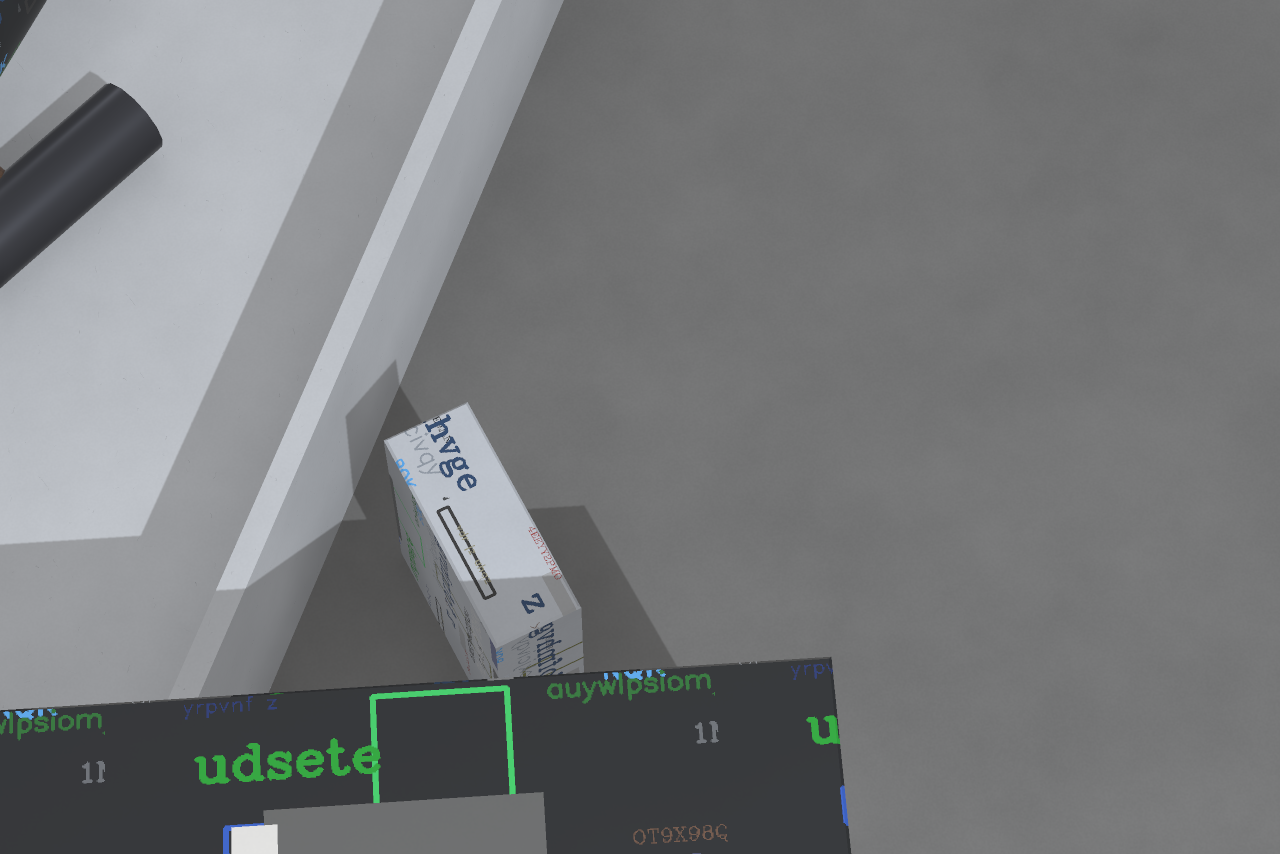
<question>Which is closer: point (208, 430), point (782, 759)?
A. point (208, 430) B. point (782, 759)</question>
<answer>B.</answer>
<question>Which is closer: point (319, 740), the box seen at (480, 553)?
A. the box seen at (480, 553) B. point (319, 740)</question>
<answer>B.</answer>
<question>Which is closer: point (1145, 823), point (481, 802)?
A. point (481, 802) B. point (1145, 823)</question>
<answer>A.</answer>
<question>Estimate, in the real 3D scene, the distance from point (208, 430) to the box seen at (480, 553).
A. 0.082m B. 0.047m C. 0.249m D. 0.143m</question>
<answer>D.</answer>
<question>What is the depth value of point (258, 185)?
A. 2.323m B. 1.106m</question>
<answer>B.</answer>
<question>Work out how far point (450, 673) is from the camera's viewpoint.
A. 1.585m B. 1.035m</question>
<answer>B.</answer>
